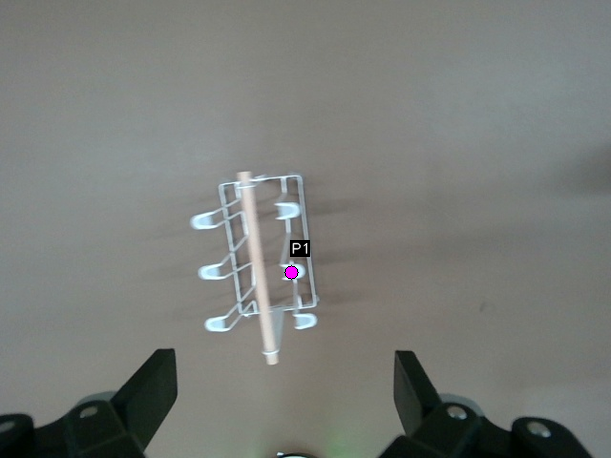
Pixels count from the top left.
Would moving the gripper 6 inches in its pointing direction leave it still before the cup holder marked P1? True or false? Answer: True
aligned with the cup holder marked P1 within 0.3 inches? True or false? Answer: False
